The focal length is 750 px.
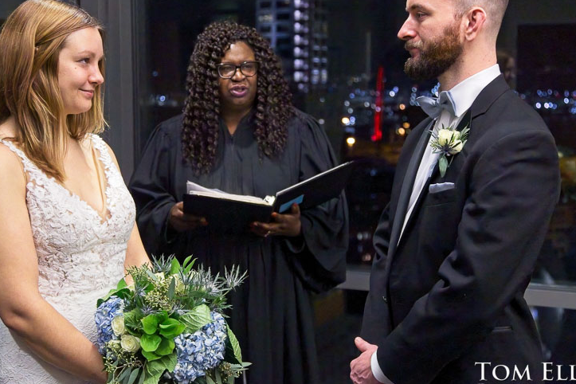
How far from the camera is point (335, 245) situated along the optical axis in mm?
2941

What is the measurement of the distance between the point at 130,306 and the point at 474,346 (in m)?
0.82

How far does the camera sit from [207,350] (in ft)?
5.53

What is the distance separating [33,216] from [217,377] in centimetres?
58

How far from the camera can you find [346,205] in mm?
3032

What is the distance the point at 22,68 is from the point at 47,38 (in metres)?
0.09

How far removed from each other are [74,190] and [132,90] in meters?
2.03

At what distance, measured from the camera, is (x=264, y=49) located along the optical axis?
291 centimetres

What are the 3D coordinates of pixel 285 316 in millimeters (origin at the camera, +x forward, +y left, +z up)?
(2878, 10, -473)

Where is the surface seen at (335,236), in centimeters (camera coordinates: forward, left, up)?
(293, -18, -17)

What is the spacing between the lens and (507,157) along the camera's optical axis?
1705 mm

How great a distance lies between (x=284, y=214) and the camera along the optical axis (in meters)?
2.76

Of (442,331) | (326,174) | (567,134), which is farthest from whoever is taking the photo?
(567,134)

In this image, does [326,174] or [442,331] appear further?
[326,174]

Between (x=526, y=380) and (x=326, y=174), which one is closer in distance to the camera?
(x=526, y=380)

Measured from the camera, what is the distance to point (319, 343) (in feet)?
13.5

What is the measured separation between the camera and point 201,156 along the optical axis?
2.86 meters

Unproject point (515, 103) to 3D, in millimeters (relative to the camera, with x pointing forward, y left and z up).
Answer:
(1842, -549, 213)

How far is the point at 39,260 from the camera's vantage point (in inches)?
72.8

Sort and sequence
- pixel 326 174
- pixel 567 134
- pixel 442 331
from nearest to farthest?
pixel 442 331 → pixel 326 174 → pixel 567 134

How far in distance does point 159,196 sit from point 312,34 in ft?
4.56

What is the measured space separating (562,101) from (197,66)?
1664 millimetres

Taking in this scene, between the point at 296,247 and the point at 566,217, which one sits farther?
the point at 566,217
